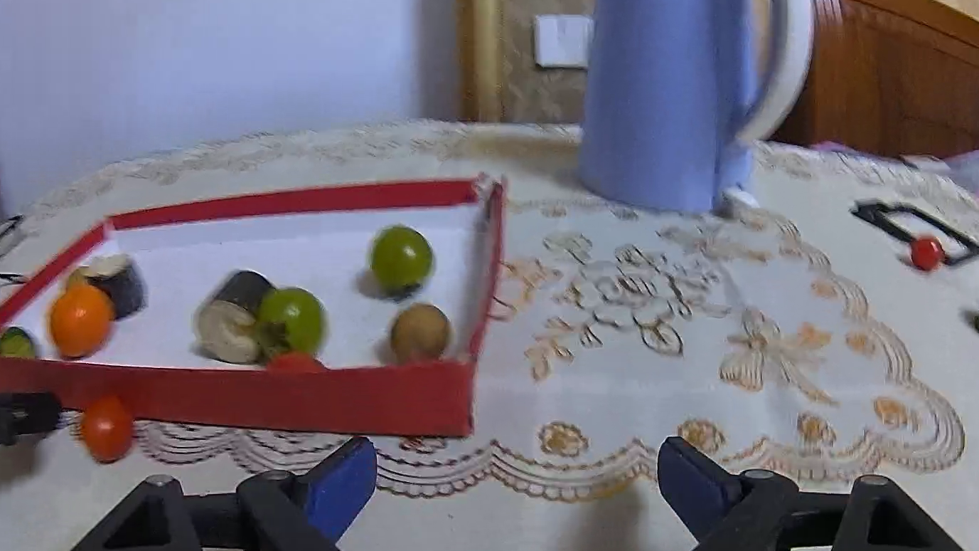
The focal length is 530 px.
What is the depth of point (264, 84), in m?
0.85
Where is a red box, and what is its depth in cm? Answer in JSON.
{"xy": [372, 397], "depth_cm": 17.6}
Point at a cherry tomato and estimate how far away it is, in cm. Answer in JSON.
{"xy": [107, 423], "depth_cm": 16.2}
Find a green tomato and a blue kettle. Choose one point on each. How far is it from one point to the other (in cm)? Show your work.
Green tomato: pixel (403, 256), depth ≈ 25.6 cm
Blue kettle: pixel (675, 108), depth ≈ 34.1 cm
Offset in the image plane ≈ 20.3 cm
Depth offset = 34.1 − 25.6 = 8.5 cm
Distance = √(offset in the image plane² + depth offset²) = √(20.3² + 8.5²) = 22.0 cm
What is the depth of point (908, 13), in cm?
76.7
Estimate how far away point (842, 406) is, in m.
0.19
